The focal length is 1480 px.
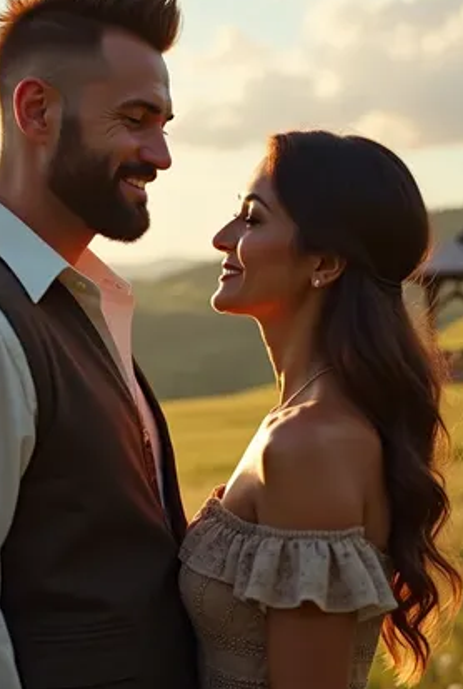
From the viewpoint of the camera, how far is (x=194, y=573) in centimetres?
300

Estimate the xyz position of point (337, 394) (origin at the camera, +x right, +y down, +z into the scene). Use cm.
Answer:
(22, 10, 304)

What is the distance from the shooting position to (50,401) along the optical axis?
2.79 m

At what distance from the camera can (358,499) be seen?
2.96m

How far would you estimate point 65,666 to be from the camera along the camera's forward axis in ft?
9.27

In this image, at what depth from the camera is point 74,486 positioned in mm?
2827

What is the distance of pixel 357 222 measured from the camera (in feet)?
10.2

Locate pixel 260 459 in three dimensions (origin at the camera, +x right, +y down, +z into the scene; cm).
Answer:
(6, 23, 295)

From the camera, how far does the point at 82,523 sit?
2.83m

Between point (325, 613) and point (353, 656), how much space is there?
0.26m

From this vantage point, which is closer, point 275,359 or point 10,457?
point 10,457

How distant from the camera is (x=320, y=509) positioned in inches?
115

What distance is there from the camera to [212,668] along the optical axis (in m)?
3.07

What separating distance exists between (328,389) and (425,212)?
45 cm

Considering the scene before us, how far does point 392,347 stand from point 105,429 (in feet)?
2.04

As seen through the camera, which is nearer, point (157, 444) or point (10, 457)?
point (10, 457)

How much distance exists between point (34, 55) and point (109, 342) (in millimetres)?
626

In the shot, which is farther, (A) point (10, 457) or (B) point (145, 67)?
(B) point (145, 67)

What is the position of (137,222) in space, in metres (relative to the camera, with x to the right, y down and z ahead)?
(-0.20, -0.26, 3.19)

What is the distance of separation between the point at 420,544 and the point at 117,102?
112 centimetres

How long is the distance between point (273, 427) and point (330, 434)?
11 centimetres
